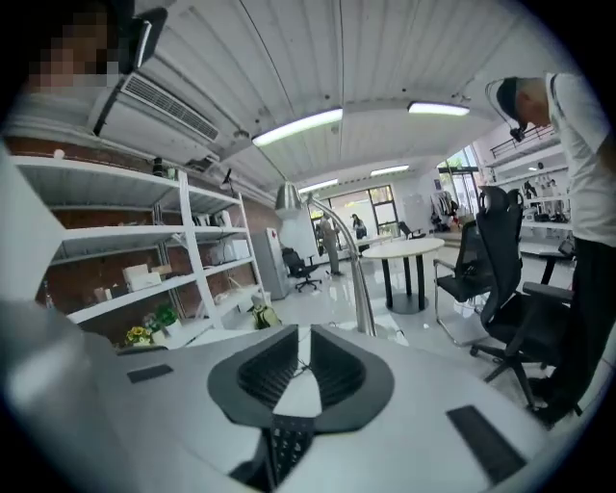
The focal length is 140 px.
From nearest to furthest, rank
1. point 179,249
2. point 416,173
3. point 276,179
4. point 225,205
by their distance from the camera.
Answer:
point 179,249, point 225,205, point 276,179, point 416,173

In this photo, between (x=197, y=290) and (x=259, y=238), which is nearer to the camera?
(x=197, y=290)

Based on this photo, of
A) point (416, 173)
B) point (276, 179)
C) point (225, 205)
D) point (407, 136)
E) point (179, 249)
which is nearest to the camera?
point (179, 249)

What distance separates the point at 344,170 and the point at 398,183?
7.550 ft

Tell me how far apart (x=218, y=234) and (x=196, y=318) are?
972 mm

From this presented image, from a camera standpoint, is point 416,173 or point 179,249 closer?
point 179,249

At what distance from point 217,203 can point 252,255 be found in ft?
2.698

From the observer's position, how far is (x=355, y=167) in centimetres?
319.9

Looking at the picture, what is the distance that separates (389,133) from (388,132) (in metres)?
0.044

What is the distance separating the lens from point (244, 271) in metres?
2.604

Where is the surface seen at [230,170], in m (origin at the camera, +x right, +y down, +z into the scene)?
(-1.082, -1.128, 1.710)

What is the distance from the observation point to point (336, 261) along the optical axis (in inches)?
136.87

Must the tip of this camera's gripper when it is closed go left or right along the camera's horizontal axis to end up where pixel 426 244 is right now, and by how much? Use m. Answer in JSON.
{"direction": "right", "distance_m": 1.263}

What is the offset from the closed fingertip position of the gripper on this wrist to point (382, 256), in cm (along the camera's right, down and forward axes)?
(72.4, -1.1, 120.6)

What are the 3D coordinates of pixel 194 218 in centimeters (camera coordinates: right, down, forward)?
(-123.5, -37.2, 131.6)

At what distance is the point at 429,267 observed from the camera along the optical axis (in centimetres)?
227.5

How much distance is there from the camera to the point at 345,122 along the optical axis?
1.832 m

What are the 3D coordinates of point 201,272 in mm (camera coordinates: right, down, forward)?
(-919, 170, 1074)

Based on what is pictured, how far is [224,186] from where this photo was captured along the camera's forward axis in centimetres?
180.2

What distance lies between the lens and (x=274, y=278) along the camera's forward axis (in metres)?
2.713

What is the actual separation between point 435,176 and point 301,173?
4855mm

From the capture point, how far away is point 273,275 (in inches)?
106.62

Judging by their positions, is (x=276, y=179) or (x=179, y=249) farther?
(x=276, y=179)

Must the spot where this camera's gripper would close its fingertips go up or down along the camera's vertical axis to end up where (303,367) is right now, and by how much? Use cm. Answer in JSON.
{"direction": "down", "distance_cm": 23.3}

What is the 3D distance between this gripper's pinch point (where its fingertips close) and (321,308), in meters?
2.124

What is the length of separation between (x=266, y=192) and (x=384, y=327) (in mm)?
3868

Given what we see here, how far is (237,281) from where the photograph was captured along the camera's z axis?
2321mm
